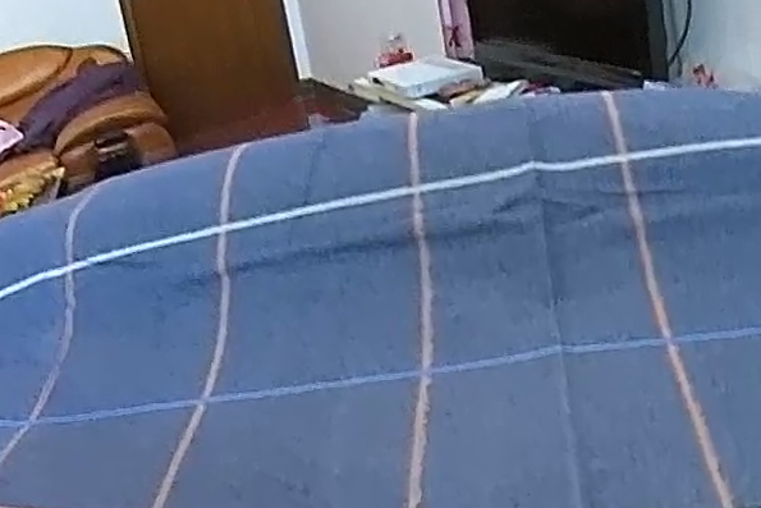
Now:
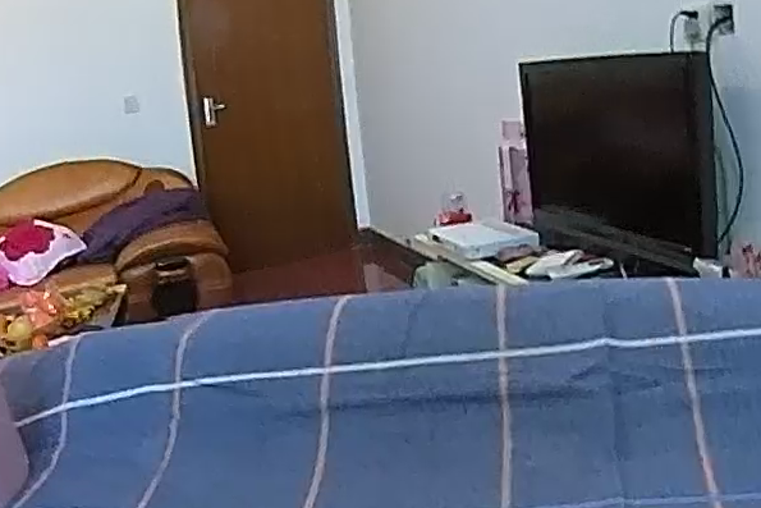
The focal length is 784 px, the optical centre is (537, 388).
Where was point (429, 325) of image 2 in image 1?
[333, 165]
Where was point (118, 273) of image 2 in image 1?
[57, 157]
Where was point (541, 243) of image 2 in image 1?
[484, 76]
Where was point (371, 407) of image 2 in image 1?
[273, 265]
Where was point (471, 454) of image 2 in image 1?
[387, 309]
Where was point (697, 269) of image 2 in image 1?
[643, 87]
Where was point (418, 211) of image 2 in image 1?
[358, 56]
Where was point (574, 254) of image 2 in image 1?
[519, 84]
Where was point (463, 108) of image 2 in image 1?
out of view
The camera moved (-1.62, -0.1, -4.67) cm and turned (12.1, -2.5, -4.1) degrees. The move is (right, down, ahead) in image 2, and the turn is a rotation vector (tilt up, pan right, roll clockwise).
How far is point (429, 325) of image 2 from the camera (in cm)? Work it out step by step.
In image 1: (333, 165)
Lens distortion: too large to triangulate
Estimated depth ≈ 39.2 cm
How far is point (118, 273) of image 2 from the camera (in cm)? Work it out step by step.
In image 1: (57, 157)
Lens distortion: too large to triangulate
Estimated depth ≈ 281.7 cm
